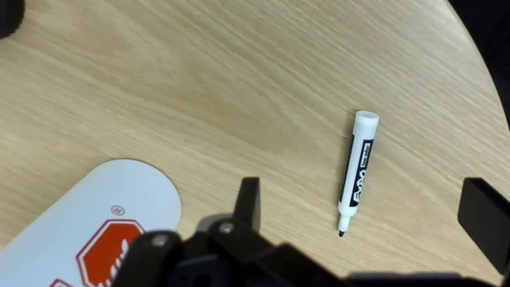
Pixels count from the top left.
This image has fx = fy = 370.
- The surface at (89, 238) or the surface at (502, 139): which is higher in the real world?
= surface at (89, 238)
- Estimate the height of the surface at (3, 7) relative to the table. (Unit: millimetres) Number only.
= 17
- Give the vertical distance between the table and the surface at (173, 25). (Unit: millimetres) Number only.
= 0
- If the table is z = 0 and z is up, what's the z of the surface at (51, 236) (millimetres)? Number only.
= 109
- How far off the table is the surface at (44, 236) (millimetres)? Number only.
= 110
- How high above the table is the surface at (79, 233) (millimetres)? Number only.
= 101
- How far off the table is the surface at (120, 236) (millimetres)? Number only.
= 88
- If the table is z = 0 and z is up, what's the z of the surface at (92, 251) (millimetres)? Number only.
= 110
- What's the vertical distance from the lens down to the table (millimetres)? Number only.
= 291
